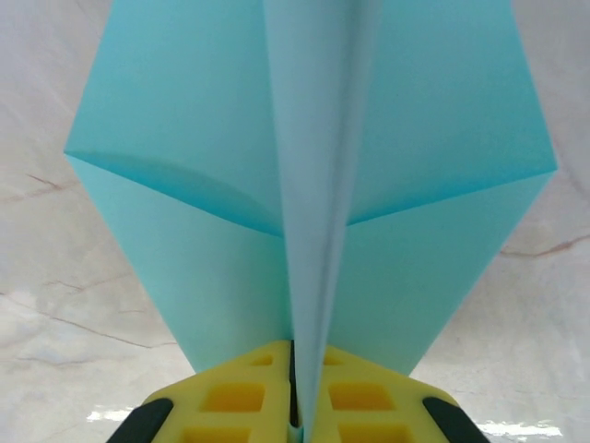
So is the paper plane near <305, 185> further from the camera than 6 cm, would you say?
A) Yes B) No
A
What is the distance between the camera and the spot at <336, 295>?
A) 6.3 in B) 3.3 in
B
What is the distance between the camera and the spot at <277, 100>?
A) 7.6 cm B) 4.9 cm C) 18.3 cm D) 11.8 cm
A
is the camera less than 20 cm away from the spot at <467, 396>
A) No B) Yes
B
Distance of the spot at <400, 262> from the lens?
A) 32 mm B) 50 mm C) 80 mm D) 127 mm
C
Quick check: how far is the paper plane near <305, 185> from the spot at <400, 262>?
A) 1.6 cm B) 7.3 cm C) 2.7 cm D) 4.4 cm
C
